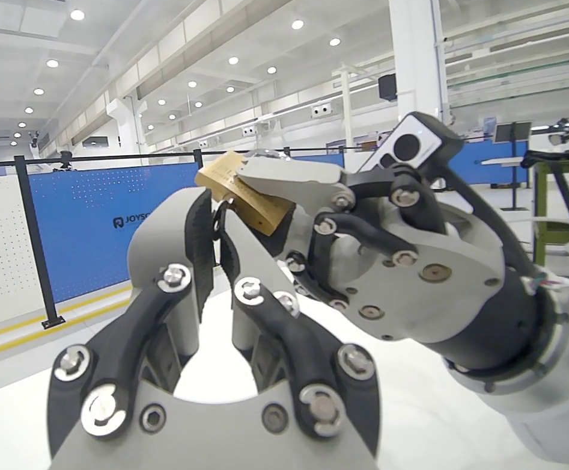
(1) Measure the straight-line distance from the point @ <244, 189> to the point @ <222, 209>. Report lengths in cm. A rough figure will do.
Solution: Roughly 2 cm
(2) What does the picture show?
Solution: Two grey and black robot grippers are close together in a large, bright indoor hall, with one holding a yellowish-tan block above a white surface and blue partition panels behind.
(3) Give the 3D distance separating the spot at <269, 315> and the spot at <371, 12>. Report lengths in cm. A rough figure will do.
Solution: Roughly 672 cm
(4) Work out how far the spot at <117, 88> is from the spot at <208, 379>. Report lengths in cm. A rough figure will do.
Solution: Roughly 725 cm
(5) Of the spot at <343, 375> and the spot at <424, 283>, which has the smaller depth?
Solution: The spot at <343, 375>
